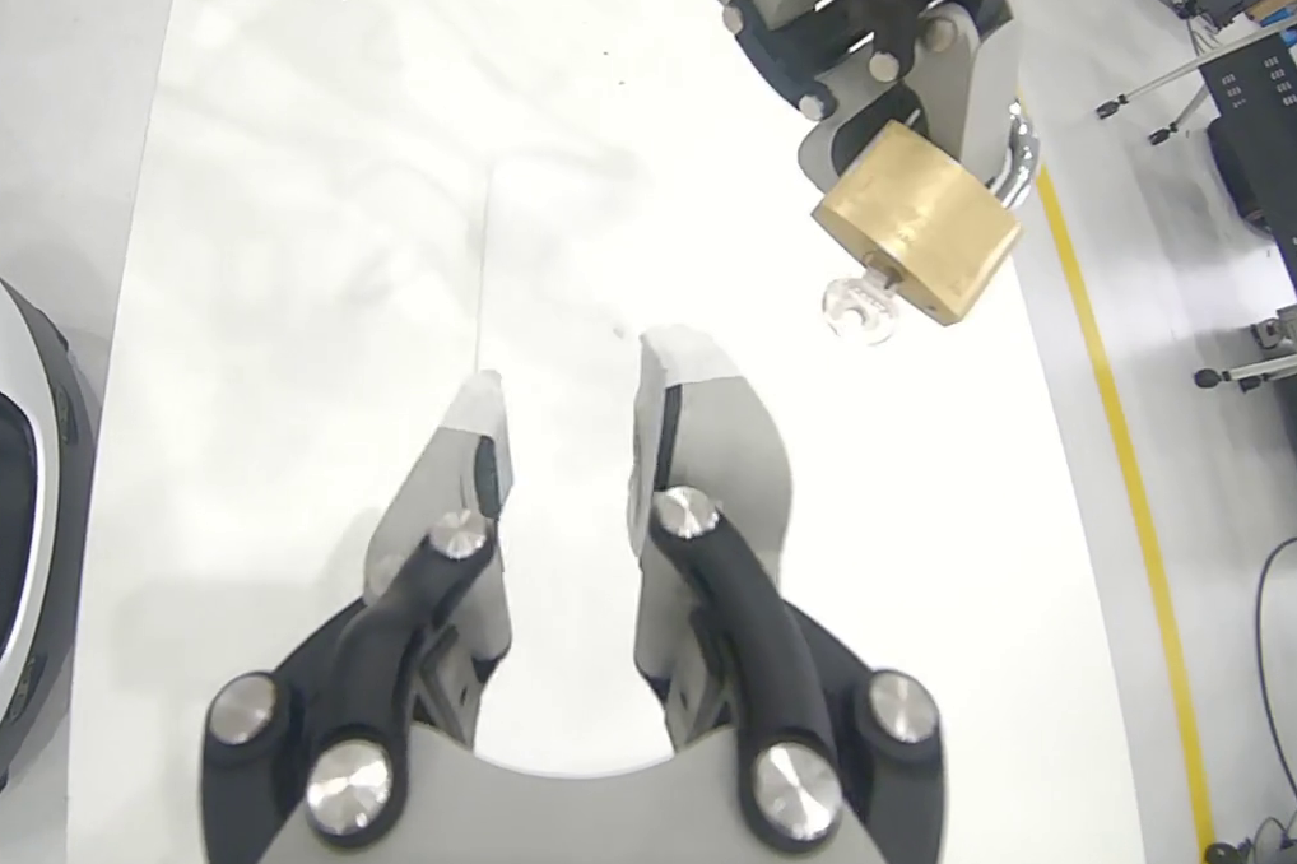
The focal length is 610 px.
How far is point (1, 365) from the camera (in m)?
0.574
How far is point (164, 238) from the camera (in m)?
0.272
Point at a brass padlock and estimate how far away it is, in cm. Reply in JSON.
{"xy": [915, 238], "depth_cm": 14.8}
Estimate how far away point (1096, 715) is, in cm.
38.1
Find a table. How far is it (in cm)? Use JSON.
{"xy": [310, 241], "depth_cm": 29.3}
